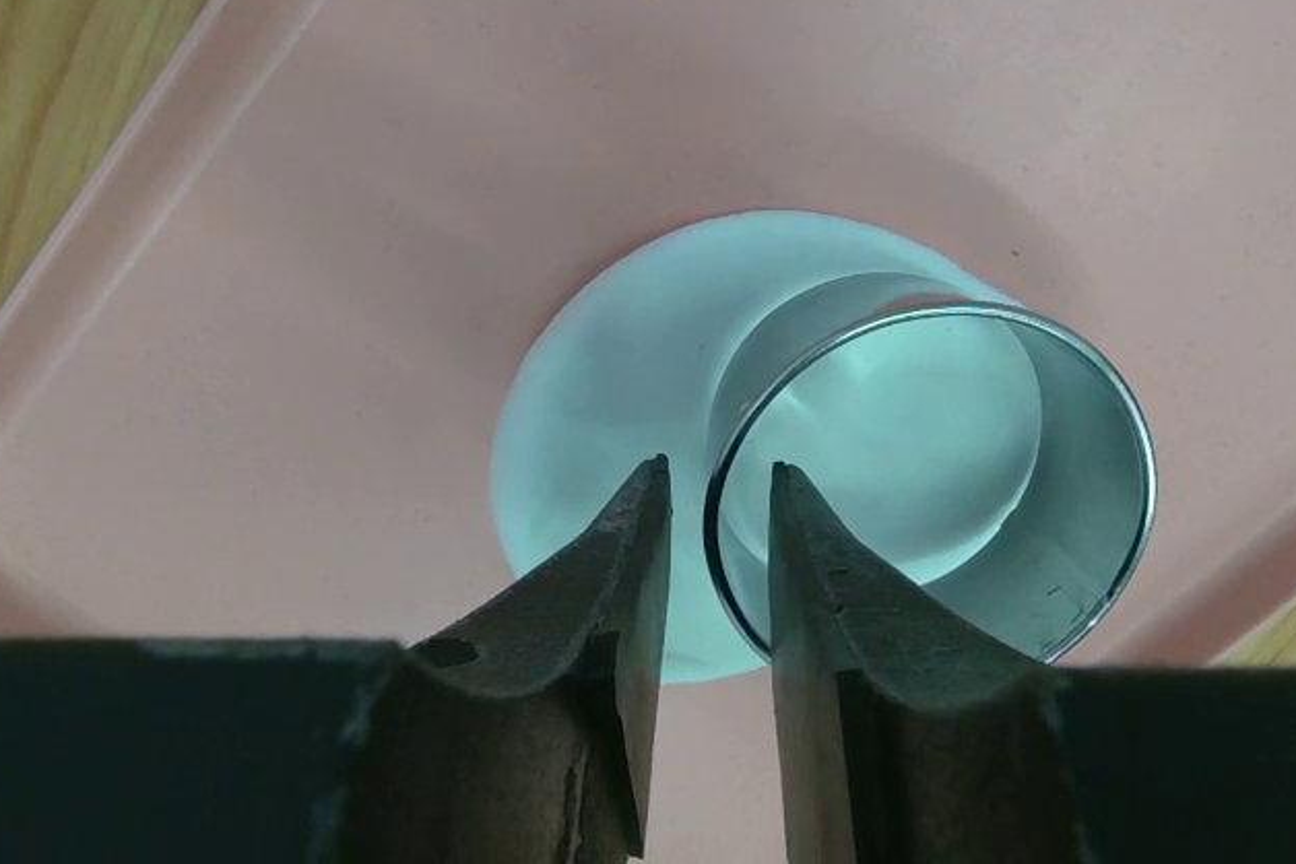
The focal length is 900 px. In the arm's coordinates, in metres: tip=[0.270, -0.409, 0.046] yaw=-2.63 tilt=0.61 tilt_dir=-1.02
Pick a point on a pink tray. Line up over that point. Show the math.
Pink tray: pixel (1202, 91)
Where the gripper would land: (719, 480)
Offset right in the picture ≈ 0.083 m
Offset up in the picture ≈ 0.065 m
Picture right, in the arm's axes = (cos(yaw), sin(yaw)) = (cos(-2.63), sin(-2.63)) = (-0.872, -0.490)
Picture up, in the arm's axes = (-sin(yaw), cos(yaw)) = (0.490, -0.872)
Move = offset right × picture right + offset up × picture up = 0.083 × (-0.872, -0.490) + 0.065 × (0.490, -0.872) = (-0.041, -0.097) m
Target = tip + move = (0.270, -0.409) + (-0.041, -0.097) = (0.229, -0.506) m
Length of the move = √((-0.041)² + (-0.097)²) = 0.105 m
Lined up already (within 0.02 m)? 0.105 ≥ 0.02, so no
